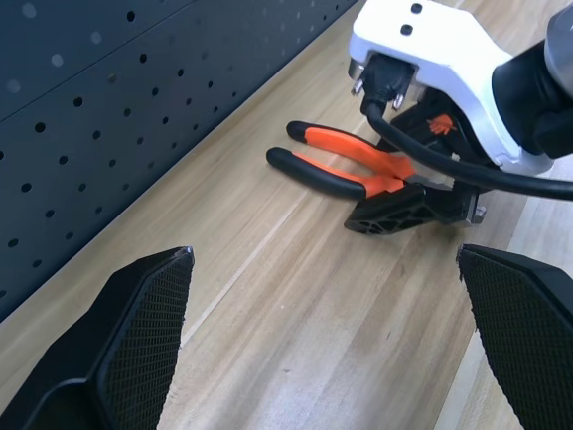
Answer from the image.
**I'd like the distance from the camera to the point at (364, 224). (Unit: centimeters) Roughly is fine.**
~25 centimetres

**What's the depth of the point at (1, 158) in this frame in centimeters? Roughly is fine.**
~19 centimetres

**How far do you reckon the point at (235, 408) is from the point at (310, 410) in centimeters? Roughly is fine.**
~4 centimetres

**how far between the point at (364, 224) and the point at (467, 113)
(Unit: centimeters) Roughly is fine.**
~9 centimetres

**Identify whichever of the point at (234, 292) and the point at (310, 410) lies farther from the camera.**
the point at (234, 292)

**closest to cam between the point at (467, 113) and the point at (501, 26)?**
the point at (467, 113)

